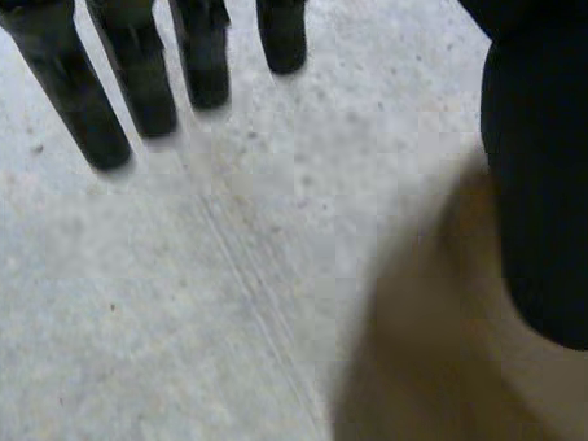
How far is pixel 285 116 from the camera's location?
600mm

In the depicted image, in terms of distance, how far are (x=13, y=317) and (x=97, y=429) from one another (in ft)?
0.418

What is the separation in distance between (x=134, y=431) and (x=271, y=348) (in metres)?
0.152

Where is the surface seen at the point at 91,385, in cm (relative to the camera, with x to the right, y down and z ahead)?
(-18.6, 15.2, 45.5)

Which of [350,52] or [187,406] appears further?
[350,52]

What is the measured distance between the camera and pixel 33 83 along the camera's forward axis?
0.522 m

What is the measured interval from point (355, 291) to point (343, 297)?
1.7 centimetres

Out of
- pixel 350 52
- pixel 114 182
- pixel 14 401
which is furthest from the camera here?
pixel 350 52

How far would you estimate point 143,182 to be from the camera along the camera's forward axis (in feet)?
1.726

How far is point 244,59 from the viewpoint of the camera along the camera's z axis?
23.85 inches

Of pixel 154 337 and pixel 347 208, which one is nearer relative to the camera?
pixel 154 337

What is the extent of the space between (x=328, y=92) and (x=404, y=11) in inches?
7.20

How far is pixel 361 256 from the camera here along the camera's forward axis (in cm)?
57.8

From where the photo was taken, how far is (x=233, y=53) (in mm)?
603

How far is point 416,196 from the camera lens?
0.625m

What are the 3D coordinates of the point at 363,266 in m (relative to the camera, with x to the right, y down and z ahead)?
(0.078, 0.053, 0.575)

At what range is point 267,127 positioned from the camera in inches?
23.19

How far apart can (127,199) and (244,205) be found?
0.120 metres

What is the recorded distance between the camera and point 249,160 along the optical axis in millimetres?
570

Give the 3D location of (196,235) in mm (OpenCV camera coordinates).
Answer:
(-101, 16, 527)

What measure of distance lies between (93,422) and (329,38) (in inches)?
20.10

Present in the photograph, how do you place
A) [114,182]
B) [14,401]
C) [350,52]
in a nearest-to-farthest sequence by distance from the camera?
1. [14,401]
2. [114,182]
3. [350,52]
